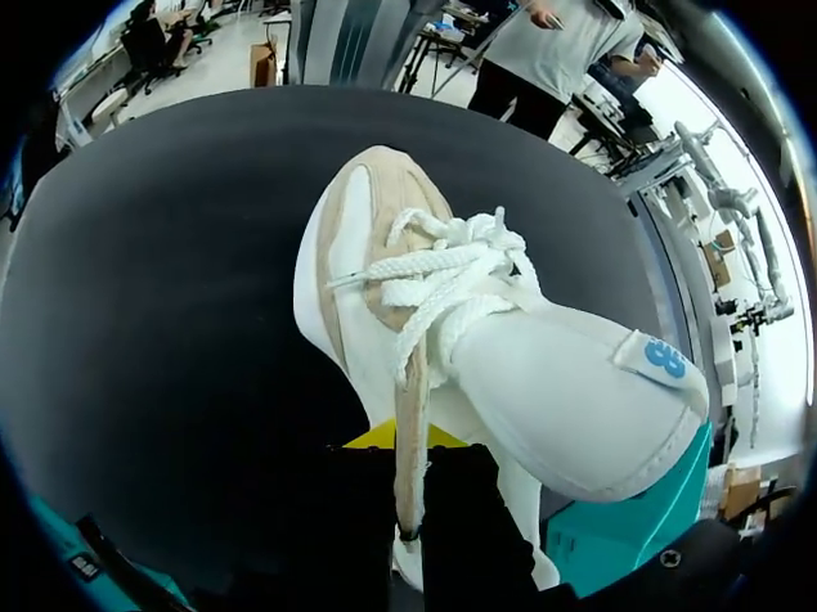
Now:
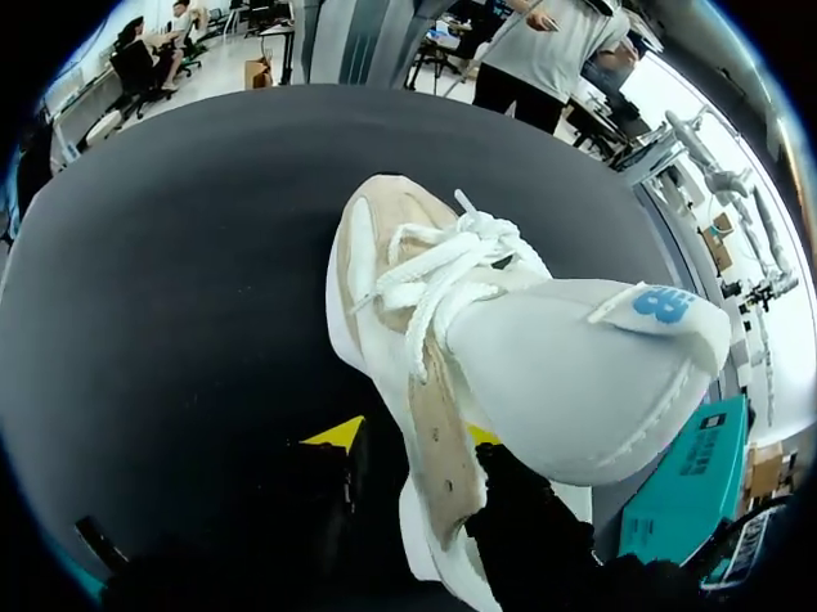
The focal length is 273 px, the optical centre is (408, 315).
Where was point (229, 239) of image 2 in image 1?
[213, 238]
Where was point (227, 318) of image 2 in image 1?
[205, 303]
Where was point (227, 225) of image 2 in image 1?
[212, 225]
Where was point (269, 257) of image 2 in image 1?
[242, 256]
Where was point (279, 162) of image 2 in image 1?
[262, 168]
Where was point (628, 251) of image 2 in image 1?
[607, 266]
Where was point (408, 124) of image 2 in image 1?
[388, 129]
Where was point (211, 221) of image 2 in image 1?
[200, 220]
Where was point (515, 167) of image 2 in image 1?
[491, 175]
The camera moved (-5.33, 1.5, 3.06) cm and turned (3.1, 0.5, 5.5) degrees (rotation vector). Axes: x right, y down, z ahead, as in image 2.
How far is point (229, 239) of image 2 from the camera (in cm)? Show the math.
In image 1: (213, 238)
Lens distortion: too large to triangulate
Depth: about 17.5 cm
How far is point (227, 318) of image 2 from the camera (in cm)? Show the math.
In image 1: (205, 303)
Lens distortion: too large to triangulate
Depth: about 15.7 cm
